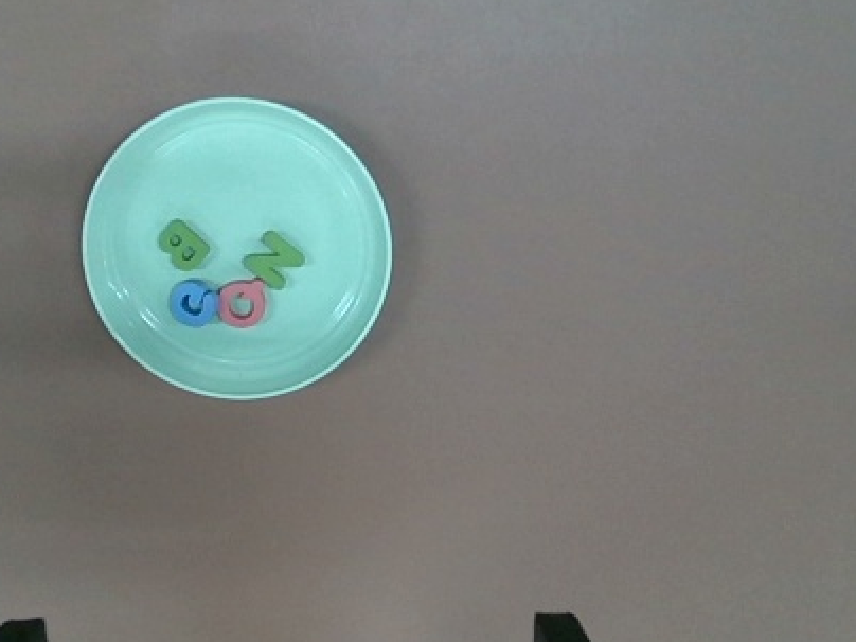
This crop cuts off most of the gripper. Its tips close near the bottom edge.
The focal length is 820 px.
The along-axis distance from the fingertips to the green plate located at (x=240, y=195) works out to 39 cm.
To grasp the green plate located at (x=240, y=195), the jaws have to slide left.
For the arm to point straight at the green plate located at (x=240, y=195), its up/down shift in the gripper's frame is 10 cm up.
